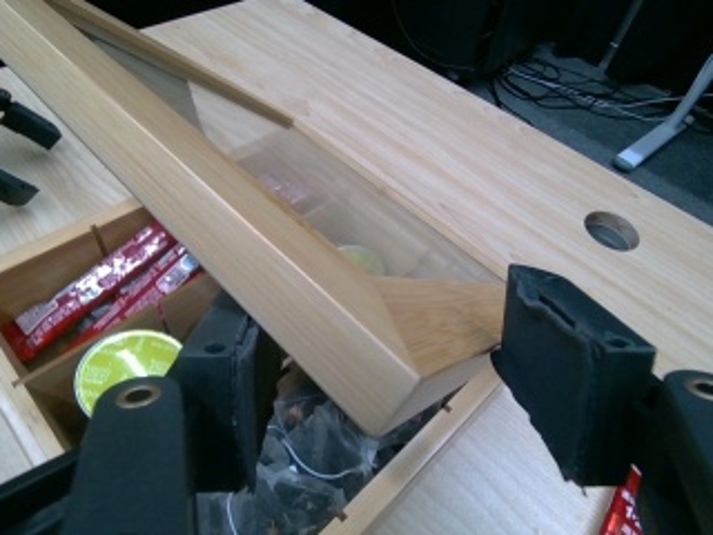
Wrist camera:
1. Is the surface at (252,85) in front of the surface at (330,382), as seen from the camera?
[1] No
[2] Yes
[1] No
2. For this image, determine the depth of the surface at (324,360).
[1] 7.2 centimetres
[2] 4.8 centimetres
[1] 7.2 centimetres
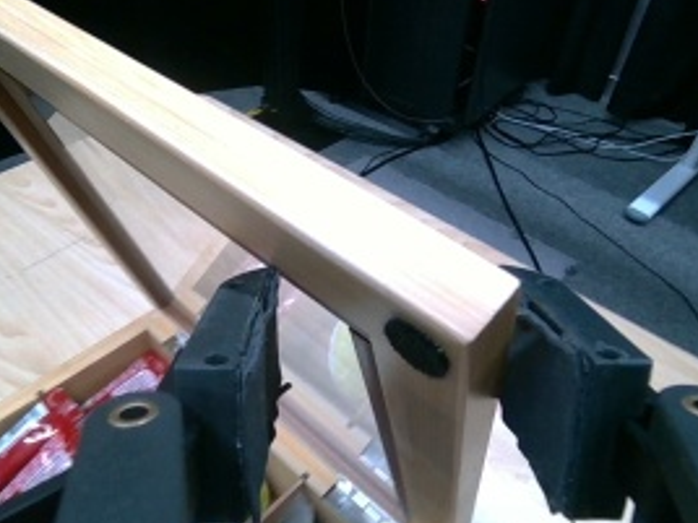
3. Is the surface at (342,141) in front of the surface at (459,308), as seen from the camera?
[1] Yes
[2] No
[2] No
4. For this image, determine the depth of the surface at (662,131).
[1] 291.7 centimetres
[2] 198.0 centimetres
[2] 198.0 centimetres
